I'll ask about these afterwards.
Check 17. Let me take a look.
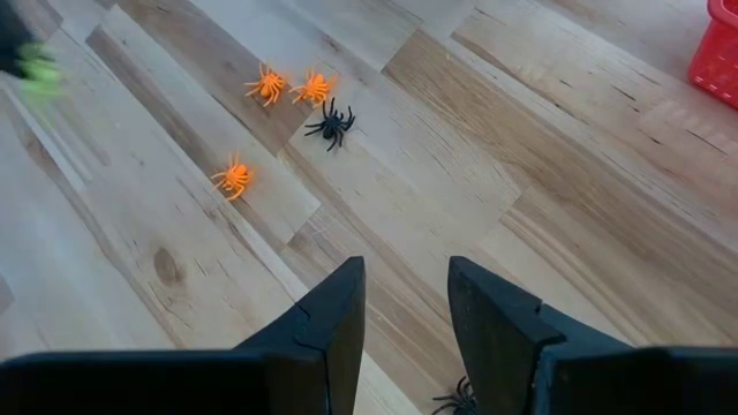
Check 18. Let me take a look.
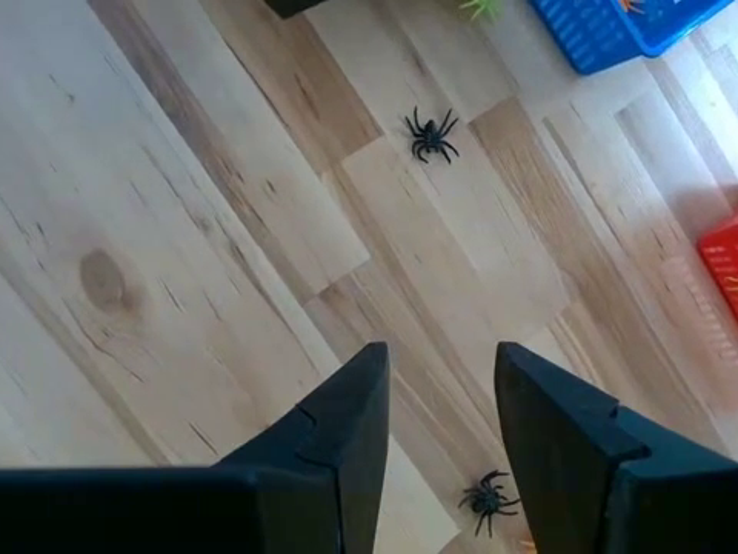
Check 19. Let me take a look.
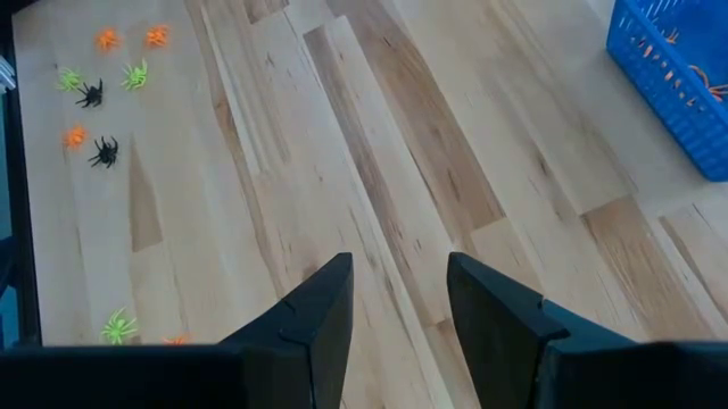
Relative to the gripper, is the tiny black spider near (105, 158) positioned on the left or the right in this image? left
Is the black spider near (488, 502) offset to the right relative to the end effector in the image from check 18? Yes.
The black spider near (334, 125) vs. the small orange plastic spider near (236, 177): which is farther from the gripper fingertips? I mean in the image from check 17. small orange plastic spider
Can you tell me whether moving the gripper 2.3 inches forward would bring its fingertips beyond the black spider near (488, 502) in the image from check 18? No.
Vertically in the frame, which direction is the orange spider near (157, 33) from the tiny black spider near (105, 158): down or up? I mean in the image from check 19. up
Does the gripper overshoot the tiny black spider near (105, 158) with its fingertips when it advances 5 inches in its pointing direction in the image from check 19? No.
